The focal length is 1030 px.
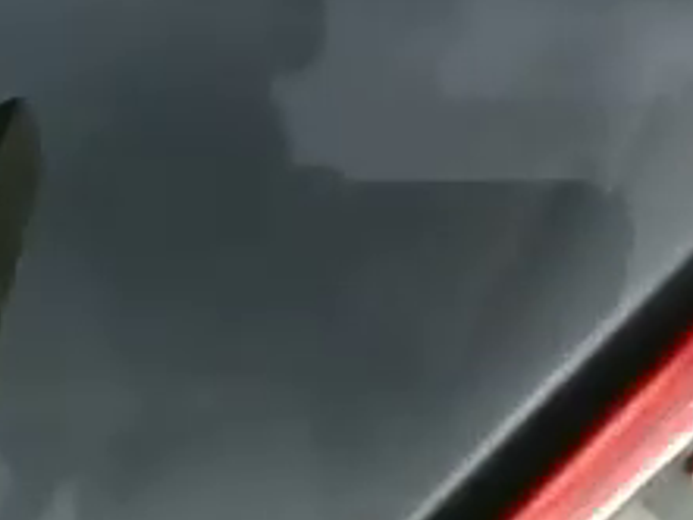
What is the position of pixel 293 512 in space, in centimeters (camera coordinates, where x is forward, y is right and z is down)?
(16.1, -0.8, 3.9)

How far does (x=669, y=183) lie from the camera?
0.533 ft

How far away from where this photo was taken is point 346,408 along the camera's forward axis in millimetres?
161

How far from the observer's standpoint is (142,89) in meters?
0.164

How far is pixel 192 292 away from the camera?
163mm

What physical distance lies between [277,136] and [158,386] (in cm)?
4.4

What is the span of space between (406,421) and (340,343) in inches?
0.62

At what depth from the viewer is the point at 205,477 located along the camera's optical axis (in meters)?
0.161

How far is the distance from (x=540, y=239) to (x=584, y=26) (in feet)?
0.117

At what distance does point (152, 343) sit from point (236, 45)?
0.049 meters

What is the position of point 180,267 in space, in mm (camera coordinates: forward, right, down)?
(163, -26, 1)

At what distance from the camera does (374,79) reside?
16.4 cm

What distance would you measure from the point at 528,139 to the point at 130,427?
0.077 metres

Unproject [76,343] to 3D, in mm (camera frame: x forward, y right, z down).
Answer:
(162, -42, 13)

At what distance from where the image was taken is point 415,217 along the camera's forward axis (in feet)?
0.534

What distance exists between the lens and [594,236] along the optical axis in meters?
0.162

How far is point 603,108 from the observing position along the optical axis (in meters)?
0.163
